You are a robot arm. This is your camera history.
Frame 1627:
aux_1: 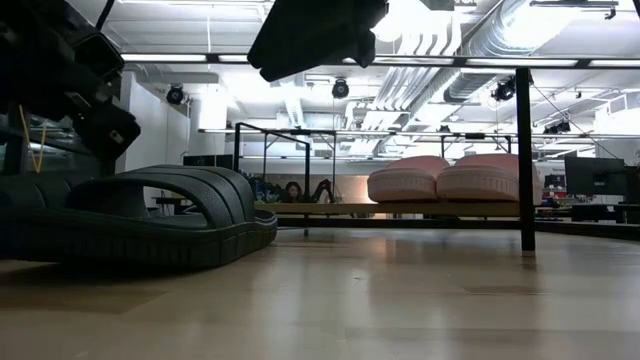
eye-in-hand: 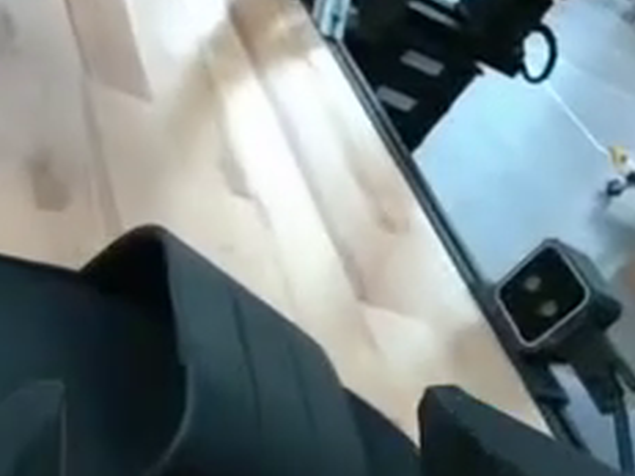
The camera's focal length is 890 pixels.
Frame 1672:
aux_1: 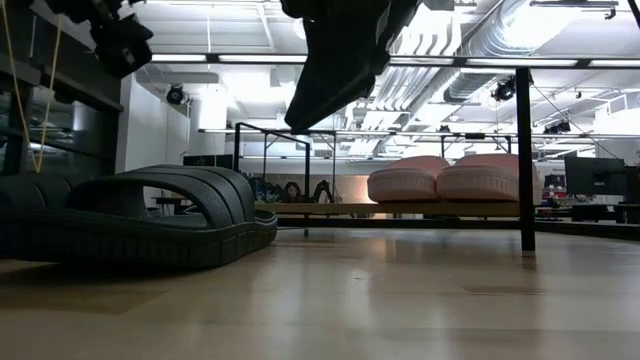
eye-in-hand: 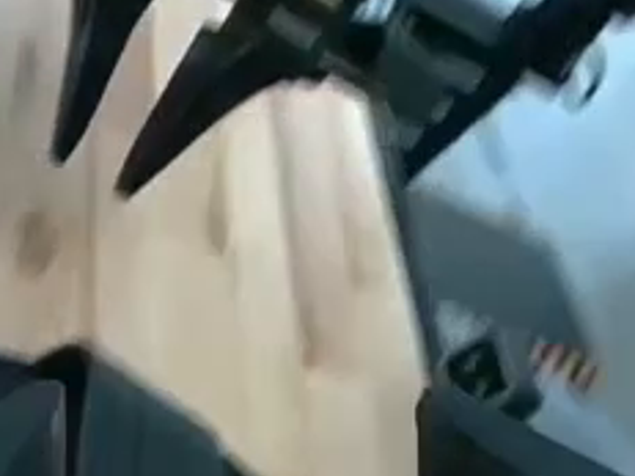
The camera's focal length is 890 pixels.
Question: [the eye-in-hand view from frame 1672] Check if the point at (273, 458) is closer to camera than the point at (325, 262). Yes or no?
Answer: Yes

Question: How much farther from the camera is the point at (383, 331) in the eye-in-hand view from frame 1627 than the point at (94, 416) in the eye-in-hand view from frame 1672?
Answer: 5.0 inches

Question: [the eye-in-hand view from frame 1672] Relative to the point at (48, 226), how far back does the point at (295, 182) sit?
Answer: Roughly 6.5 inches

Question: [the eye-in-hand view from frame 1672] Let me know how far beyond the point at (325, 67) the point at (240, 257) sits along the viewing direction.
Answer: Roughly 7.4 inches

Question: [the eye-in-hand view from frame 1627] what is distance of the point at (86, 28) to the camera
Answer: Roughly 19.0 inches

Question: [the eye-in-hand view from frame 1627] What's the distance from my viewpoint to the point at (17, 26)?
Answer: Roughly 17.4 inches

